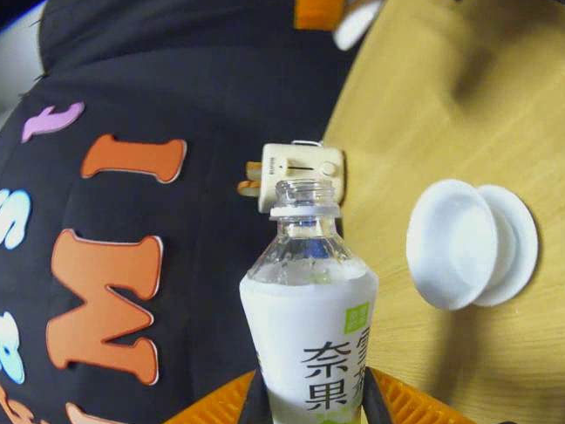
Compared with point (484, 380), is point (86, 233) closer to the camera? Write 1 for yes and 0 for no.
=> 0
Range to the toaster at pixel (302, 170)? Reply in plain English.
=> I'd say 19.5 inches.
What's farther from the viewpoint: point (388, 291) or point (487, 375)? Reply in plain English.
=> Probably point (388, 291).
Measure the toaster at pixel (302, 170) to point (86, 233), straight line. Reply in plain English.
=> Roughly 20.9 inches in a straight line.
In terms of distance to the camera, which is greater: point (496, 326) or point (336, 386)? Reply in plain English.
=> The more distant is point (496, 326).
